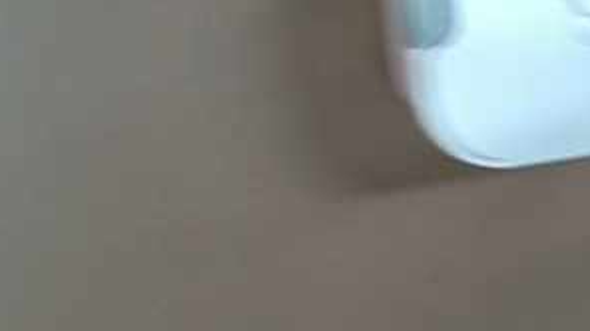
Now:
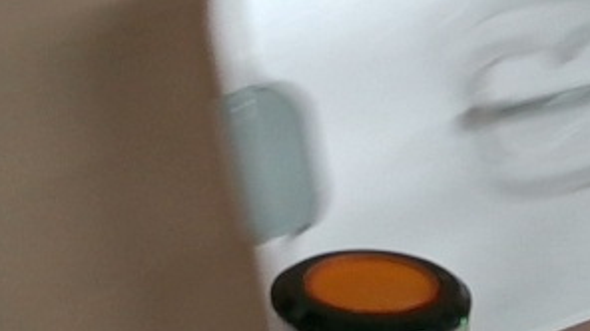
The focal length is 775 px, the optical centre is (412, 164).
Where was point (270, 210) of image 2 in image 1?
[420, 26]
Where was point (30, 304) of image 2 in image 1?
[233, 102]
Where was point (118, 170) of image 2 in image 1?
[300, 12]
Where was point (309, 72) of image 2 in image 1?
out of view
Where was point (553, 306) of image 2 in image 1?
out of view
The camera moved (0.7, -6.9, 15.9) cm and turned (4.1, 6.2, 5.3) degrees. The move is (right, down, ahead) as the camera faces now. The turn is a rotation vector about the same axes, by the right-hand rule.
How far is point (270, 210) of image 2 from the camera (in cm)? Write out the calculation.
Match in image 1: (420, 26)
Lens distortion: small
With the camera's turn undone = (420, 26) rotated by (-4.1, -6.2, -5.3) degrees = (326, 86)
Shift in y = 86 − 210 = -124 px
Pixels from centre = 86 − 164 = -78 px
Depth = (focal length × move down − pixels from centre × move ahead) / shift = (775 × (-6.9) − (-78) × 15.9) / (-124) = (-5347.5 − (-1240.2)) / (-124) = -4107.3 / (-124) = 33.1 cm
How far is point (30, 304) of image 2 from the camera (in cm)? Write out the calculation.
Match in image 1: (233, 102)
Lens distortion: small
With the camera's turn undone = (233, 102) rotated by (-4.1, -6.2, -5.3) degrees = (140, 178)
Shift in y = 178 − 304 = -126 px
Pixels from centre = 178 − 164 = 14 px
Depth = (focal length × move down − pixels from centre × move ahead) / shift = (775 × (-6.9) − 14 × 15.9) / (-126) = (-5347.5 − 222.6) / (-126) = -5570.1 / (-126) = 44.2 cm
